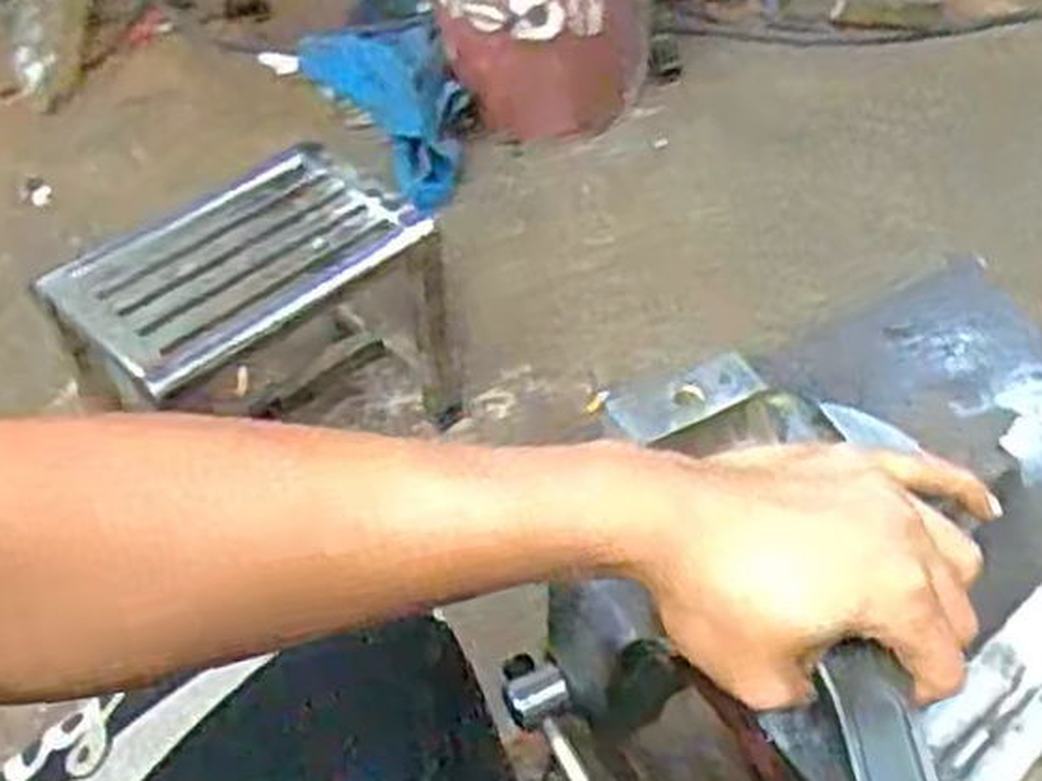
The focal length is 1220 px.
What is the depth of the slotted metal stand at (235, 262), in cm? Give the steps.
Opposite edges: (88, 391), (411, 205)
Physical size ≈ 32.5 cm
Size in the image = √((411 − 88)² + (391 − 205)²) = 373 px
Distance = focal length × physical size ÷ size in the image = 1220 × 32.5 ÷ 373 = 106.3 cm
